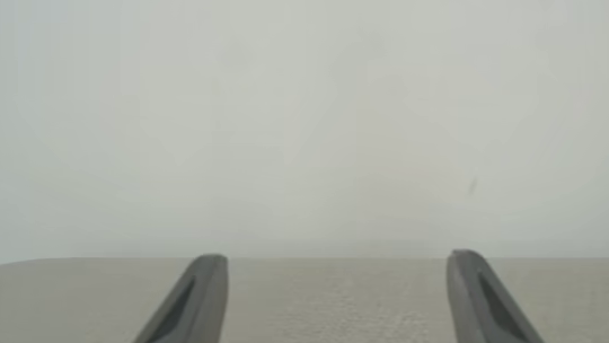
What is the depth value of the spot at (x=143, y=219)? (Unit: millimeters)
approx. 763 millimeters
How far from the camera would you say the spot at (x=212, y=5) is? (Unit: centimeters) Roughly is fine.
approx. 61 centimeters
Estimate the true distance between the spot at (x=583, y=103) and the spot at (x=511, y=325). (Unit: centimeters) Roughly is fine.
approx. 47 centimeters
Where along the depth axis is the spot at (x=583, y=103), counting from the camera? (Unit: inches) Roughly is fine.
approx. 19 inches
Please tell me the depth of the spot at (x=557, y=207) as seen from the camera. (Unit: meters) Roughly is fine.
approx. 0.53 meters
